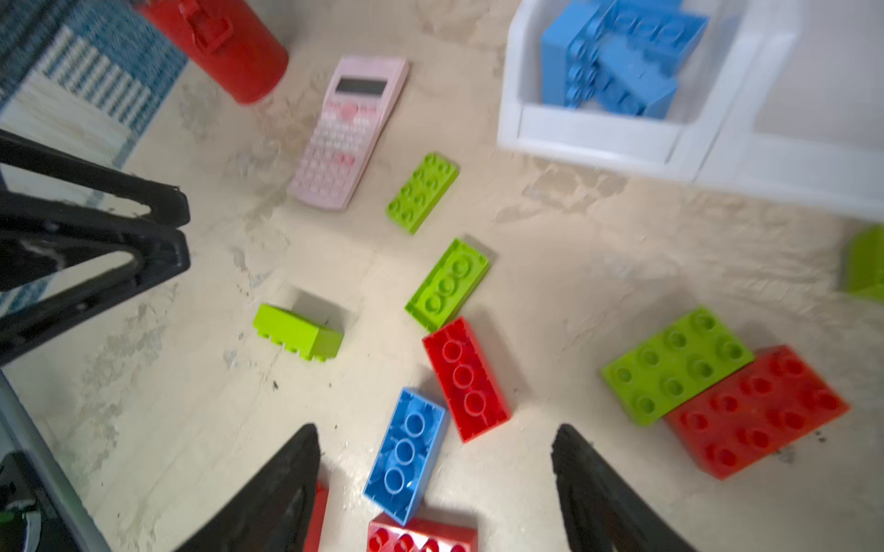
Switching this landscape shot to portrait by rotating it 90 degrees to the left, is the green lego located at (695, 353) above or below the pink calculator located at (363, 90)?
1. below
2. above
2.
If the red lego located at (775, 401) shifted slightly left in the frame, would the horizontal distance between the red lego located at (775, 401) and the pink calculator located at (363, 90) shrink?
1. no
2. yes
2.
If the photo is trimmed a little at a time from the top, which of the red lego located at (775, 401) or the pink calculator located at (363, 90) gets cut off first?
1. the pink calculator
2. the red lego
1.
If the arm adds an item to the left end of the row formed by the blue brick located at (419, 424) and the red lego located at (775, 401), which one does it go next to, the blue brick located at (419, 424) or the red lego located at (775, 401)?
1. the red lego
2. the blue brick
2.
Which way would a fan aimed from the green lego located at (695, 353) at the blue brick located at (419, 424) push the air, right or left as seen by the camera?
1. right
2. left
2.
